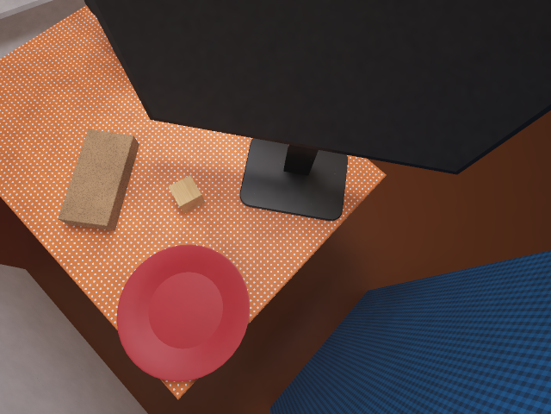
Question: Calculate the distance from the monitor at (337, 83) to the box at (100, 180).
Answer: 49.7 cm

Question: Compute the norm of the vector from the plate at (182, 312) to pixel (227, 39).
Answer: 47.7 cm

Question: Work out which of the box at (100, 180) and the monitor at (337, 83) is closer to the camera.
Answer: The monitor

